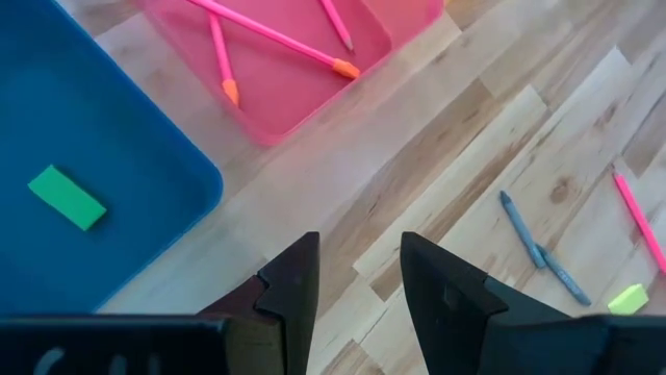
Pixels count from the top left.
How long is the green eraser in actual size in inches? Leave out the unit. 1.9
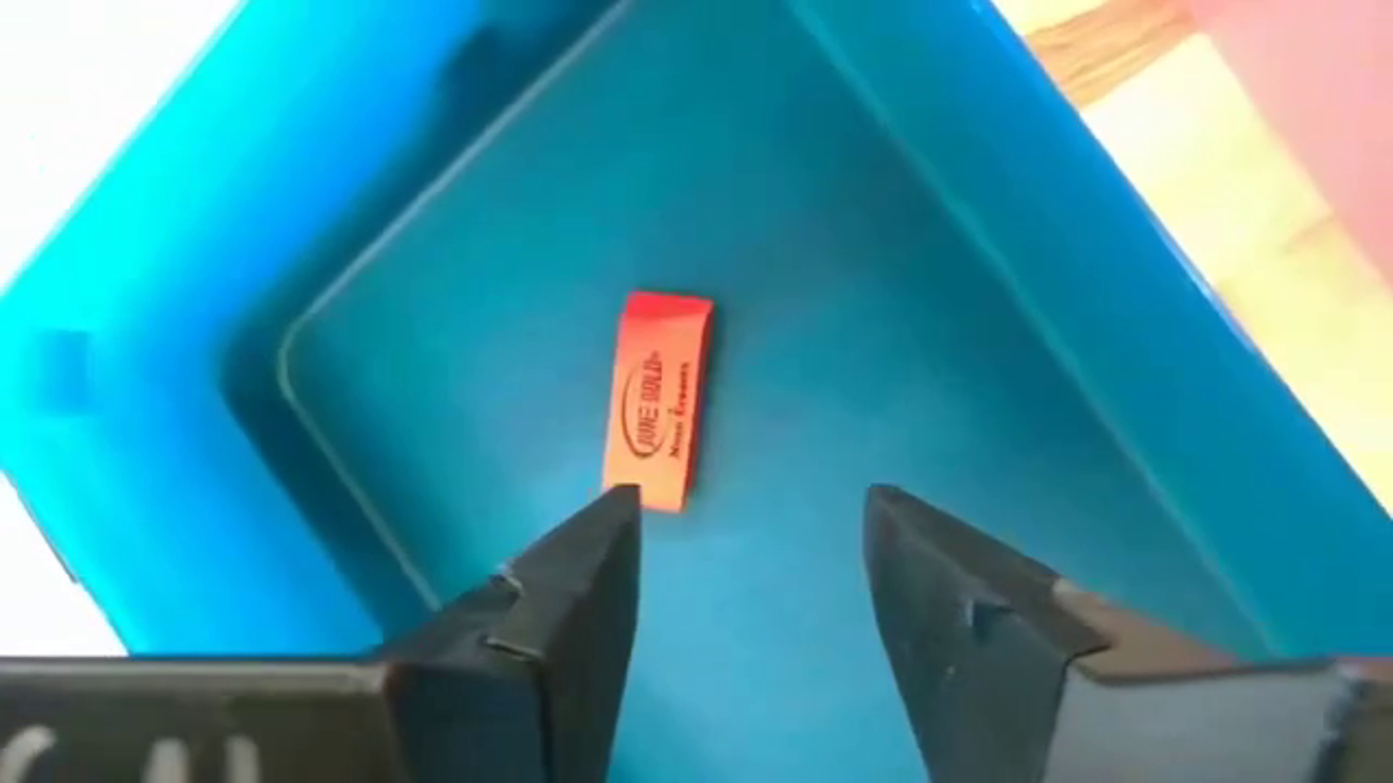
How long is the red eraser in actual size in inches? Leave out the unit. 2.0
